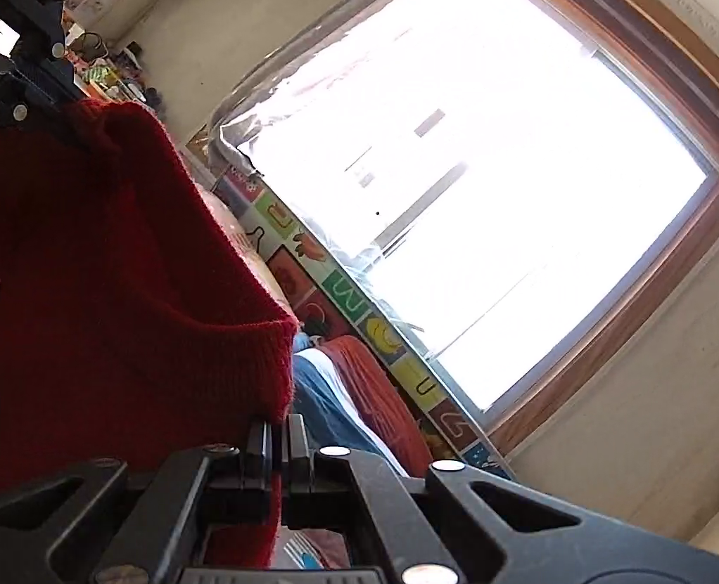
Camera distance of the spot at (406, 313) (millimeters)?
1680 mm

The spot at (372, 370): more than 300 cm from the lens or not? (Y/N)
N

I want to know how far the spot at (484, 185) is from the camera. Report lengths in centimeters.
170.9 cm

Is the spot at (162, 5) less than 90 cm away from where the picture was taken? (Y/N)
N

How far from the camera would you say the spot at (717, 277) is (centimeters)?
146.9 cm

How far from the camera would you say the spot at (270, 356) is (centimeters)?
14.3 cm

